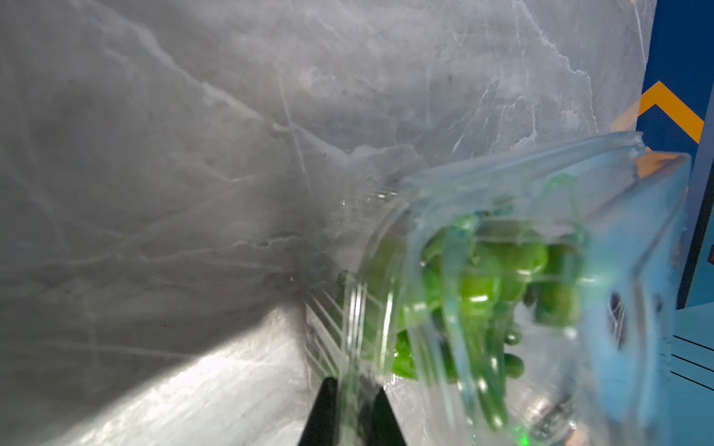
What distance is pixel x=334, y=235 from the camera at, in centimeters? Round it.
12
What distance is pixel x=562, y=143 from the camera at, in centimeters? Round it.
24
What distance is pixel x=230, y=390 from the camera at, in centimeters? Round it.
10
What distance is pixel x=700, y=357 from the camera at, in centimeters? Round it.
50
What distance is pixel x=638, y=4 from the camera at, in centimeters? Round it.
29
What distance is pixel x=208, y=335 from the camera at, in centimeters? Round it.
10
